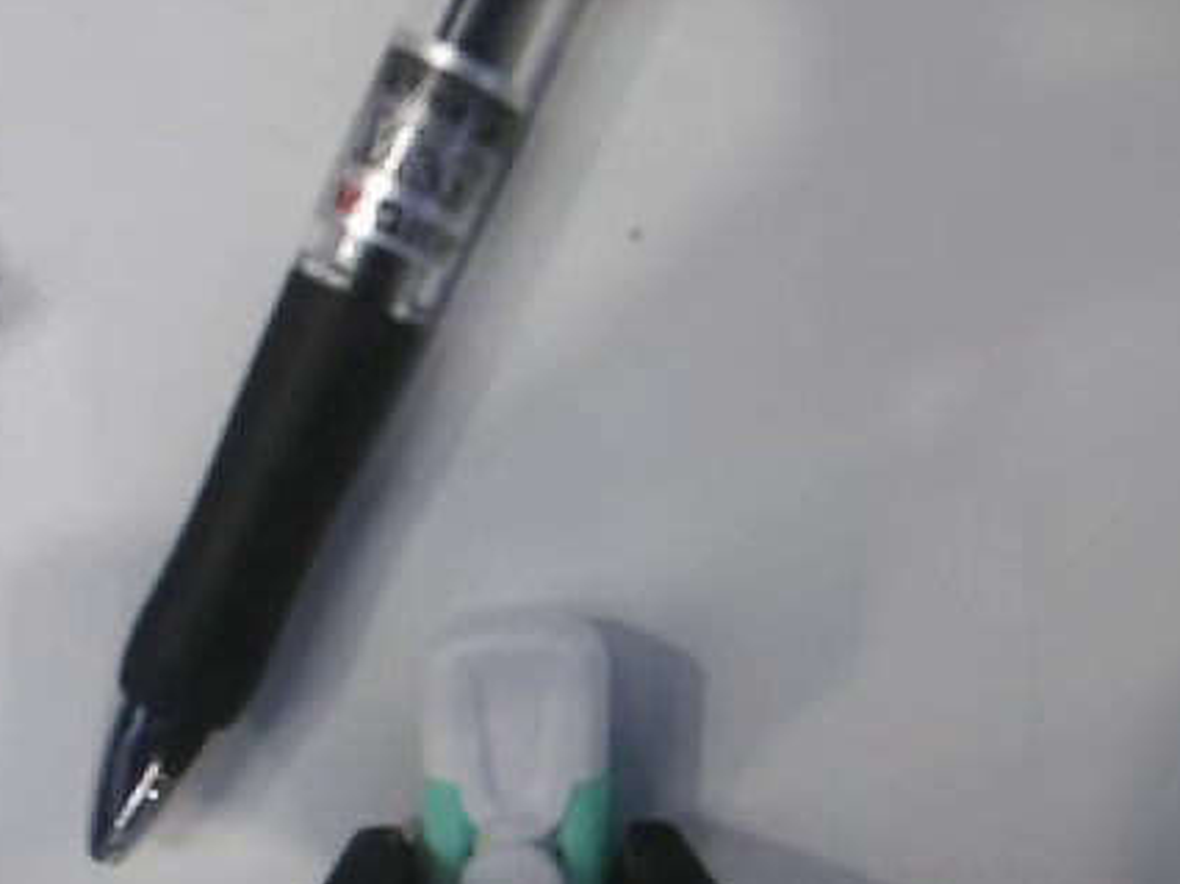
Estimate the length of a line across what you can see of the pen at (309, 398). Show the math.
Actual size ≈ 1.1 cm
Edges: (251, 372), (377, 429)
Size in pixels = sqrt((377 - 251)^2 + (429 - 372)^2) = 138 px
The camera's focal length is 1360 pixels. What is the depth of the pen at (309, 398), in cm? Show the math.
Distance from the camera = focal length * actual size / size in pixels = 1360 * 1.1 / 138 = 10.8 cm
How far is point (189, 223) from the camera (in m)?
0.114
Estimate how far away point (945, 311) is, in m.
0.111
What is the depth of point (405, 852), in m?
0.111
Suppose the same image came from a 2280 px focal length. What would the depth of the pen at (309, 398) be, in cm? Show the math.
Distance from the camera = focal length * actual size / size in pixels = 2280 * 1.1 / 138 = 18.2 cm
